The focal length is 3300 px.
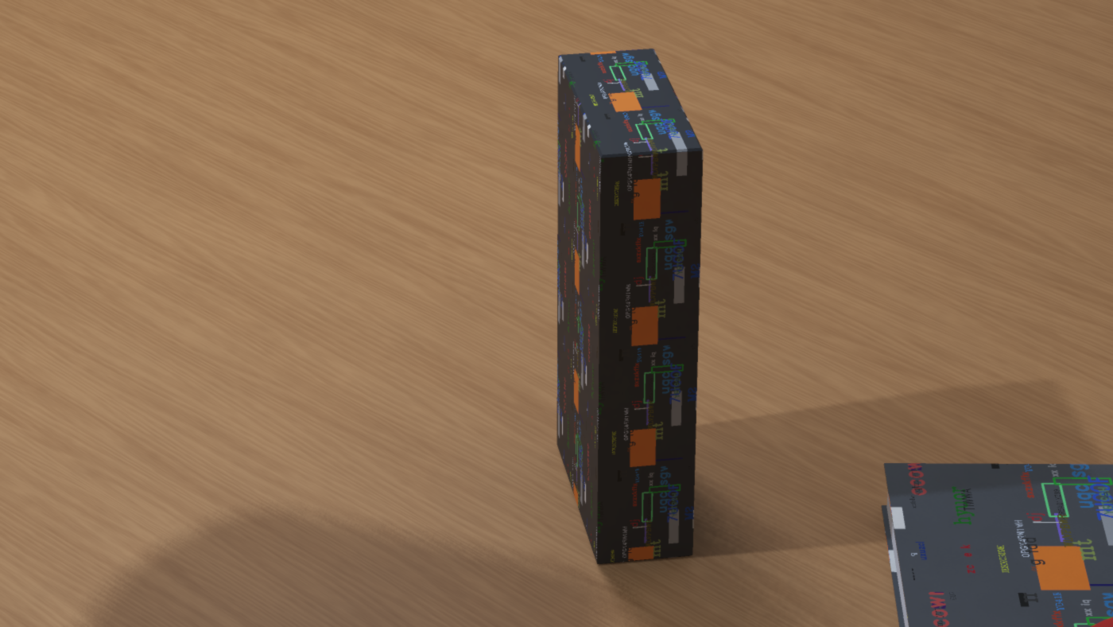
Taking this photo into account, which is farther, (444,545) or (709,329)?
(709,329)

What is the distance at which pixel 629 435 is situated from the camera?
1.238m

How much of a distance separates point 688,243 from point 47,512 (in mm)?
284

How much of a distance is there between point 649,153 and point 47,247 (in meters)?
0.409

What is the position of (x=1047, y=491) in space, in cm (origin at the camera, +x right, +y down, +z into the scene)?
(18.9, 6.9, 127.3)

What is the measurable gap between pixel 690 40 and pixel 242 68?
23.1 centimetres

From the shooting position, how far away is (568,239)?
4.168 ft

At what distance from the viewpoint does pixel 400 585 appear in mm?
1251

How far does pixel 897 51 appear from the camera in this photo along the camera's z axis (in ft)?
5.541

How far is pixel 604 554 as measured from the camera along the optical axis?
1.262 m

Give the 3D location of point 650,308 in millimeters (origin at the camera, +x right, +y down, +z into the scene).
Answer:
(35, -2, 1214)

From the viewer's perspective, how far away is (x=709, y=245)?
58.98 inches

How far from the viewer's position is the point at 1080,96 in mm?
1641

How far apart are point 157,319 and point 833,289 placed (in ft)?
0.976

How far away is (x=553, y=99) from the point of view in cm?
163.7

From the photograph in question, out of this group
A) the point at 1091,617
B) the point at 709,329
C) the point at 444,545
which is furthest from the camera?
the point at 709,329

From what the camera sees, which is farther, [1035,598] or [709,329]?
[709,329]
